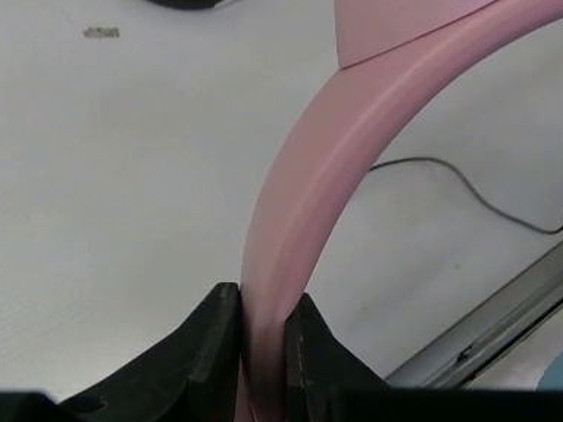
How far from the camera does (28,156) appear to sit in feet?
1.539

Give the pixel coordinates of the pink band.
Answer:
(315, 156)

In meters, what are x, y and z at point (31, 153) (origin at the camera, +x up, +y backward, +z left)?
(0.046, -0.470, 0.203)

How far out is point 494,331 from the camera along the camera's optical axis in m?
0.481

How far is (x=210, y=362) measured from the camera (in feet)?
0.310

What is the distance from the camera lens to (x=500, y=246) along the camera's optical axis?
0.510 m

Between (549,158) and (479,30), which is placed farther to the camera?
(549,158)

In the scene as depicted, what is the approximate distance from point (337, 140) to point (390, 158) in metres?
0.420

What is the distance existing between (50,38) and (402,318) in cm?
38.5

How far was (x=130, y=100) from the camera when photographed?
1.643 ft

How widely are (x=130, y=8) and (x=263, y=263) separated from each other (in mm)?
476

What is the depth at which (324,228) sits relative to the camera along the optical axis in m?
0.116

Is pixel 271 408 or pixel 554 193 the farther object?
pixel 554 193

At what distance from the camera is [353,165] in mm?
112

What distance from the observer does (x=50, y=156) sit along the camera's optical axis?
47.2 cm

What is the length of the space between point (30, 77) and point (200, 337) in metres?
0.456

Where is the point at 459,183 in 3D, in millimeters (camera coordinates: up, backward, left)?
(25, -524, -162)

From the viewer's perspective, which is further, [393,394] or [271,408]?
[271,408]
